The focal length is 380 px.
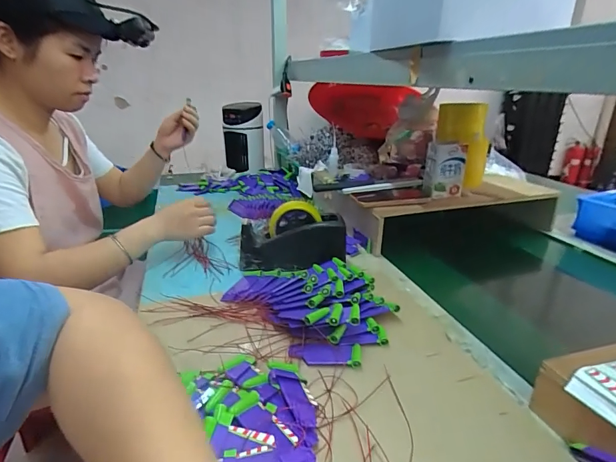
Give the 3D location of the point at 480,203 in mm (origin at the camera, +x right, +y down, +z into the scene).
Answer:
(337, -53, 760)

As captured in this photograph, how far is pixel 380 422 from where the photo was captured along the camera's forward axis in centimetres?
37.4

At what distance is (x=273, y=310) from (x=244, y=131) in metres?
0.772

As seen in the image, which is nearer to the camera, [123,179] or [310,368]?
[310,368]

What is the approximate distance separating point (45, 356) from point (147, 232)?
0.444m

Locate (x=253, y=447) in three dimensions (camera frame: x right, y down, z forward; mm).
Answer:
(-45, 177, 305)

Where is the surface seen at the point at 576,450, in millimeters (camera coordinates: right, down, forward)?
(240, 197, 347)

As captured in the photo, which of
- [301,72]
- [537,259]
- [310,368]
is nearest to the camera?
[310,368]

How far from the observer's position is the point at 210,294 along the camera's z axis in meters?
0.596

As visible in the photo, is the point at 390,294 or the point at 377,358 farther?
the point at 390,294

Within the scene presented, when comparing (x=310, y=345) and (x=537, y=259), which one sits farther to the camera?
(x=537, y=259)

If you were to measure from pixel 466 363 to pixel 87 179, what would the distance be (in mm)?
743

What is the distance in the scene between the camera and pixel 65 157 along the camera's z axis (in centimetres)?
75.3

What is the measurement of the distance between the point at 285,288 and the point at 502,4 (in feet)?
1.882

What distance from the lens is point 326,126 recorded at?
1.078 metres

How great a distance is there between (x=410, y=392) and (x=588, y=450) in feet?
0.510

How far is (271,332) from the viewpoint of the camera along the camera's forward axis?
1.657ft

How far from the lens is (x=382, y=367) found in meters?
0.448

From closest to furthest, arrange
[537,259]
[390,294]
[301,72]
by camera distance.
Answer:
[390,294] < [537,259] < [301,72]

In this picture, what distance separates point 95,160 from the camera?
849 millimetres

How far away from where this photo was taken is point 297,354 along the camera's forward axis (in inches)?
18.39

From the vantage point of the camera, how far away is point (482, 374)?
0.446 m

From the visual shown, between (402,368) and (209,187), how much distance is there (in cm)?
80.2
